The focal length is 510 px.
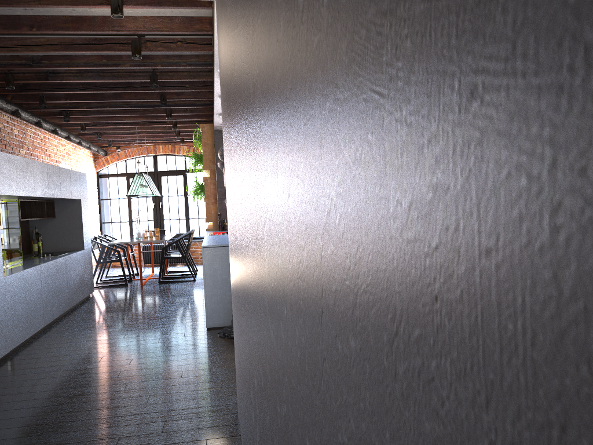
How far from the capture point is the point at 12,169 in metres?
4.80

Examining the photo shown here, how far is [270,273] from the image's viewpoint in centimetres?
74

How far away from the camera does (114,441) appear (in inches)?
108

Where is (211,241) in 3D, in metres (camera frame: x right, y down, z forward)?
(-0.95, 0.17, 5.70)

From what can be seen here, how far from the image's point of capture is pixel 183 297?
704cm

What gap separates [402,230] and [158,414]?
320cm

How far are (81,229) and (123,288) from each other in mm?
1332

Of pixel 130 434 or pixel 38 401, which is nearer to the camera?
pixel 130 434

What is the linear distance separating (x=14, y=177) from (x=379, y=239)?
17.6ft

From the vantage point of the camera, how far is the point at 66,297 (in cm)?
629

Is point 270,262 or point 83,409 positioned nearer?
point 270,262

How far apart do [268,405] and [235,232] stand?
1109 millimetres

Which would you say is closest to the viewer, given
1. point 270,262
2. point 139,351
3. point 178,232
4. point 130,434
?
point 270,262

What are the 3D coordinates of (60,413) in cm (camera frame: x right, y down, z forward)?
(-146, 116, 317)

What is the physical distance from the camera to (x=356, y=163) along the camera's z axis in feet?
0.88

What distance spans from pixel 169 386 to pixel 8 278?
208 centimetres

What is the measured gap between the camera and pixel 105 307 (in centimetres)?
660

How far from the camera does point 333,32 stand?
11.8 inches

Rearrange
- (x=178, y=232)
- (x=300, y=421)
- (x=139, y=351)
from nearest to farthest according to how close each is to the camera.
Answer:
(x=300, y=421)
(x=139, y=351)
(x=178, y=232)

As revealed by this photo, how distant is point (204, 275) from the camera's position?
512 centimetres

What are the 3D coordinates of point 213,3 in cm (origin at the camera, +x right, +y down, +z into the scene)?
(-52, -141, 327)

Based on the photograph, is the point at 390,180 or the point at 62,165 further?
the point at 62,165

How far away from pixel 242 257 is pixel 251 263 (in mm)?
345
